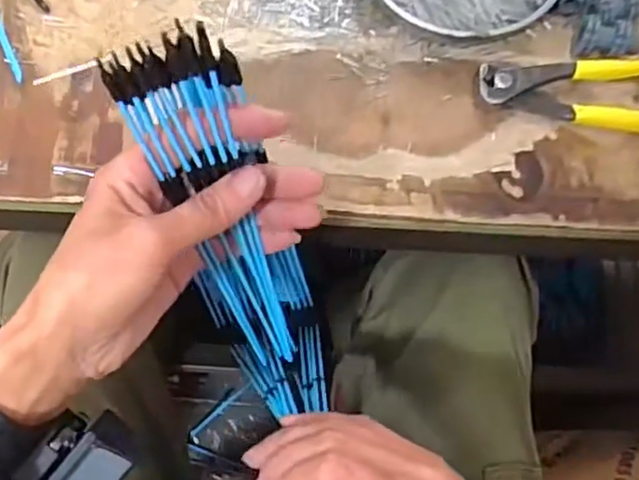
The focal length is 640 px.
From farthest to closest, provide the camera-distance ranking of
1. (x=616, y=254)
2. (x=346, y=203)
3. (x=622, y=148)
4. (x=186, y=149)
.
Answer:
(x=616, y=254) → (x=622, y=148) → (x=346, y=203) → (x=186, y=149)

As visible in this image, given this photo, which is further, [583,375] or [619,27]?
[583,375]

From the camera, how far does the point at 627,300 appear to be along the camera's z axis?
42.77 inches

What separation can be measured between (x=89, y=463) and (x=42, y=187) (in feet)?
0.584

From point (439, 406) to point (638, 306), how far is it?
75.2cm

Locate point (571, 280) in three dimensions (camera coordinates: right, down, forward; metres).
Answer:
(0.422, 0.075, 1.176)

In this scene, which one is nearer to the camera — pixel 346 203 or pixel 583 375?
pixel 346 203

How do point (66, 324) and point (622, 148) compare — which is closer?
point (66, 324)

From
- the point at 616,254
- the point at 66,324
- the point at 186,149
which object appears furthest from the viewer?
the point at 616,254

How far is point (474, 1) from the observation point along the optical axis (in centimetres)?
45.2

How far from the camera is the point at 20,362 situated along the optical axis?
24.6 cm

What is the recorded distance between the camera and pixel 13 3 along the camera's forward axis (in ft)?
1.364

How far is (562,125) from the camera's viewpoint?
17.11 inches

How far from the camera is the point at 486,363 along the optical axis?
16.97 inches

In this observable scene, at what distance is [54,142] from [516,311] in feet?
1.075

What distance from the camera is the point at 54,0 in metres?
0.420

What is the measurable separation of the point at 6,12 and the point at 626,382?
1045 mm

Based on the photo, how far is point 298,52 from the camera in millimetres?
432

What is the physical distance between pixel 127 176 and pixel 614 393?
3.428 ft

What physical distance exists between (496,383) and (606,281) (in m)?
0.769

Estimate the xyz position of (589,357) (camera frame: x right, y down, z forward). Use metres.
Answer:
(0.447, 0.204, 1.153)

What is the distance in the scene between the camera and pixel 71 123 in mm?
387

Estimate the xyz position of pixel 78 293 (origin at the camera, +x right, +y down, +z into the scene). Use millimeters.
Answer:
(-100, 22, 251)
